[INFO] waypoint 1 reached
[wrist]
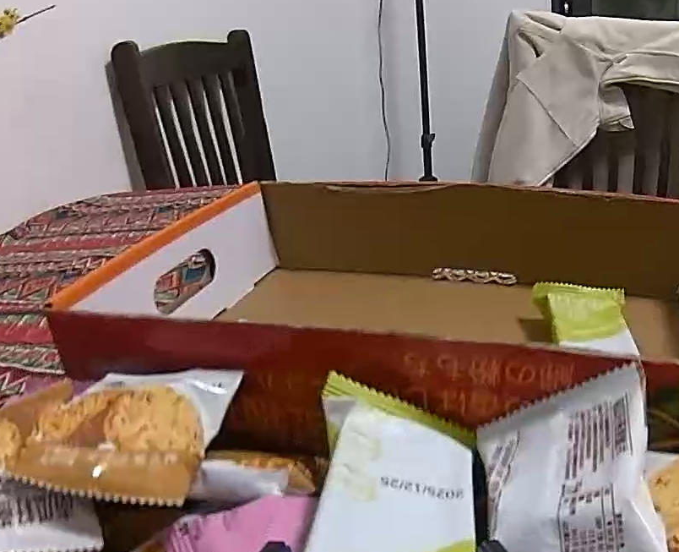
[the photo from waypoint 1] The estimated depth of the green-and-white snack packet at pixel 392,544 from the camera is 0.13m.
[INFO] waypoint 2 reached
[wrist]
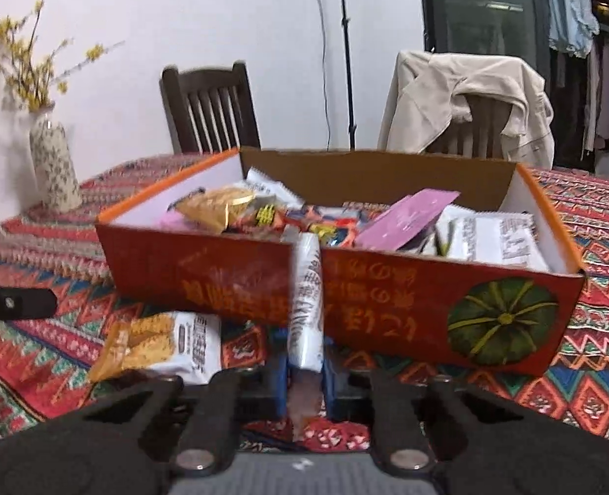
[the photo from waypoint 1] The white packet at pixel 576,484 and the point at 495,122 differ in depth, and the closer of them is the white packet at pixel 576,484.
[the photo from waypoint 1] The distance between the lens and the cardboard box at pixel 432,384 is 0.22m.
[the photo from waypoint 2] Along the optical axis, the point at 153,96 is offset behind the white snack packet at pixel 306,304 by 0.73m.
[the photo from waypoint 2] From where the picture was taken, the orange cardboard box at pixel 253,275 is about 0.21m away.
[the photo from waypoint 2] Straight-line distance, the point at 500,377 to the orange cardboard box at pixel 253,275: 0.16m.
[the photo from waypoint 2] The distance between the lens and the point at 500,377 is 0.18m.
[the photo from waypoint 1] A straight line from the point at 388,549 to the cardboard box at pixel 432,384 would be 0.10m long.
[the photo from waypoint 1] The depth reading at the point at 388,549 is 0.12m.
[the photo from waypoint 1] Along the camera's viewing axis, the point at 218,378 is 0.24m out.
